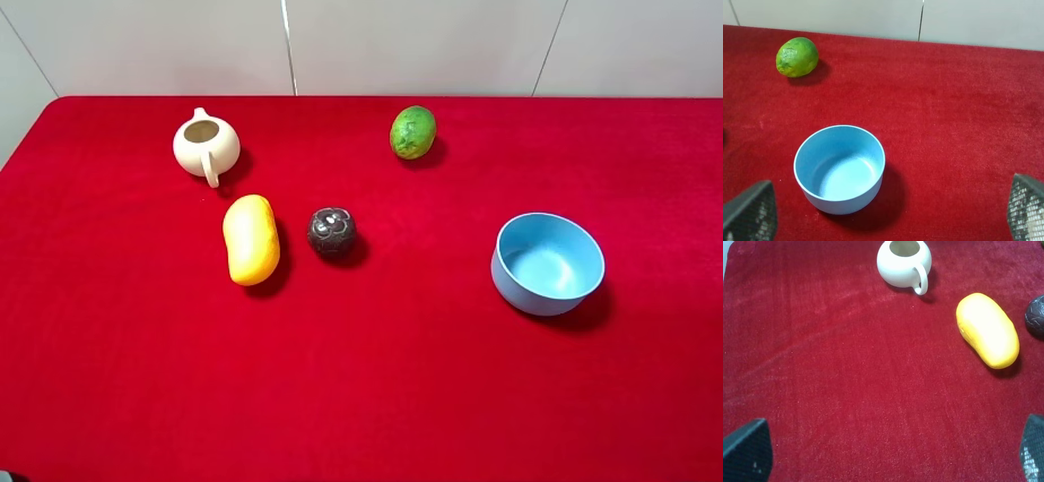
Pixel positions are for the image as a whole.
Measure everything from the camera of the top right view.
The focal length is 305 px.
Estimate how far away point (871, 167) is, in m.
0.44
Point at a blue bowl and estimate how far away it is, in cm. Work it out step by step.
Pixel: (804, 155)
Opposite edges: (819, 130), (865, 206)
Apparent size = sqrt((865 - 819)^2 + (206 - 130)^2) = 89 px
True size ≈ 11.8 cm
Distance from the camera = focal length * true size / apparent size = 305 * 11.8 / 89 = 40.4 cm
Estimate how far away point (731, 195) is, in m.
0.41
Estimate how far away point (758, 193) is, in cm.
11.1
